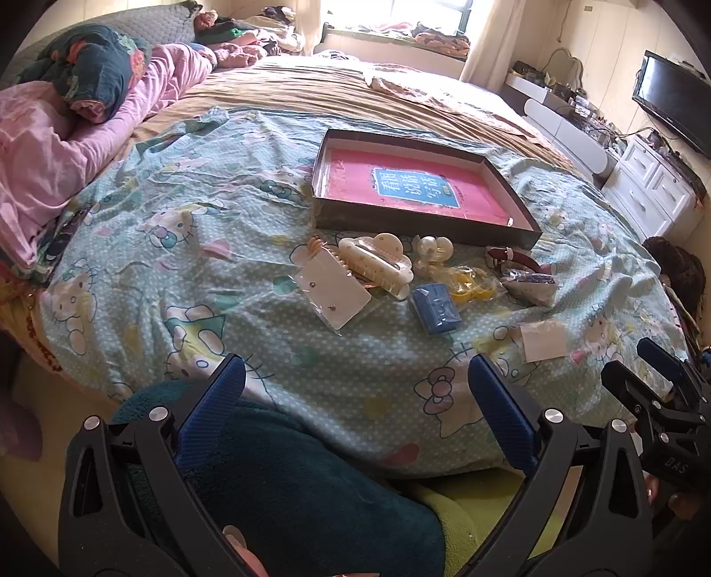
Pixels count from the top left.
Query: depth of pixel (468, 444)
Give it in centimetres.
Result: Approx. 20.6 centimetres.
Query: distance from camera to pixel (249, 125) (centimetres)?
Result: Approx. 48.7 centimetres.
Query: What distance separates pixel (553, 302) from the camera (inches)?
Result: Approx. 10.5 inches.
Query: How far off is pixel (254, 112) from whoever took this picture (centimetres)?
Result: Approx. 52.9 centimetres.
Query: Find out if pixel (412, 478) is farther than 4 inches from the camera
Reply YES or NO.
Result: YES.
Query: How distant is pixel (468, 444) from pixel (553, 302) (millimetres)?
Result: Approx. 194 millimetres.
